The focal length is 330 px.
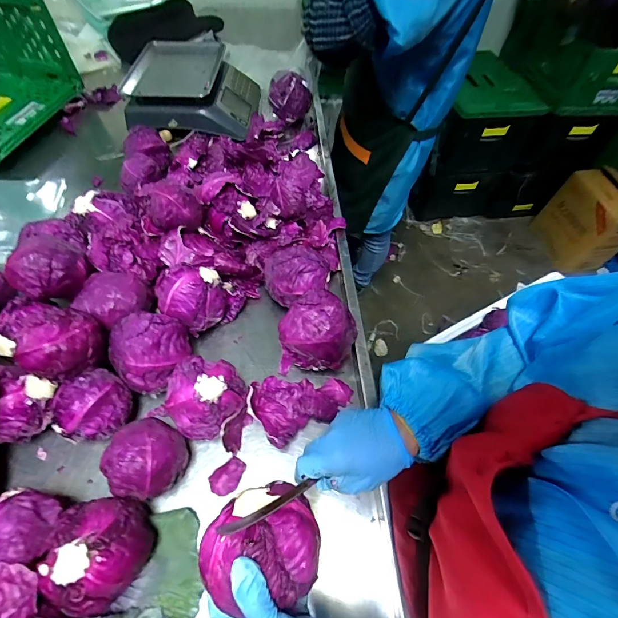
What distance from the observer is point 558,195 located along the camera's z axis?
1.616 metres

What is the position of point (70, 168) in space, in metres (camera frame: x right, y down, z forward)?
(-0.602, -0.354, 0.828)

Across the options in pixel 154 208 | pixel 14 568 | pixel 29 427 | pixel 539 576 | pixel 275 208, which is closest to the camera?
pixel 539 576

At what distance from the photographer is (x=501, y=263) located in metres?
1.743

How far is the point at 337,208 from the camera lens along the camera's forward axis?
73.9 cm

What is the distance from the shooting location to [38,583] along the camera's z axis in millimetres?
348

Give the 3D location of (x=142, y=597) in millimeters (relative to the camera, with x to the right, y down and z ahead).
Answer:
(-205, 352, 407)

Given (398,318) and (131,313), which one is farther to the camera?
(398,318)

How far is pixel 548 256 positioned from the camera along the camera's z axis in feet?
5.749

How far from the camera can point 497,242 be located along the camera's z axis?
71.63 inches

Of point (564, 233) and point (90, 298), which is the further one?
point (564, 233)

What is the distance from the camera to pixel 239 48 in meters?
1.116

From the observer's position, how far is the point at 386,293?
63.23 inches

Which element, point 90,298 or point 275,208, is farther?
point 275,208

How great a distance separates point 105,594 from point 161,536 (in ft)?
0.277

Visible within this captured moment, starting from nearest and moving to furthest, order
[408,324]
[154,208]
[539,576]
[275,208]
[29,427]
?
[539,576]
[29,427]
[154,208]
[275,208]
[408,324]

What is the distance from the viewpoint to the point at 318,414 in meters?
0.511

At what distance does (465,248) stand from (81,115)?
1745 mm

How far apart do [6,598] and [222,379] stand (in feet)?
0.990

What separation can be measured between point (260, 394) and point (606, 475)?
444 millimetres

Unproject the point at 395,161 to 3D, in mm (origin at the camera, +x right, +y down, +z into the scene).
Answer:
(246, -418, 937)

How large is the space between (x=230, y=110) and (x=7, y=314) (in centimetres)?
69.2

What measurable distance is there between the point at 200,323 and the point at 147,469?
230 mm
